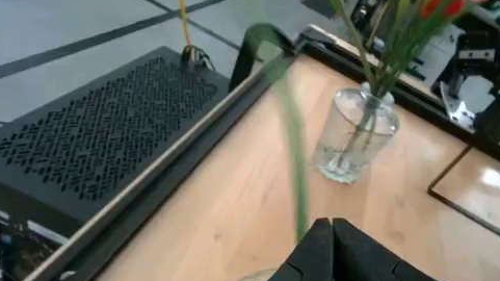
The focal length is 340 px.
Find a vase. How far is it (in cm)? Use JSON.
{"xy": [362, 124], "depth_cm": 31.5}
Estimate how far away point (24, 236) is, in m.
0.558
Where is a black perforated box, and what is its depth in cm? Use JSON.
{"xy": [55, 162], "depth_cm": 54.3}
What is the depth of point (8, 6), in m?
1.685
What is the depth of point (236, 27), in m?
2.587
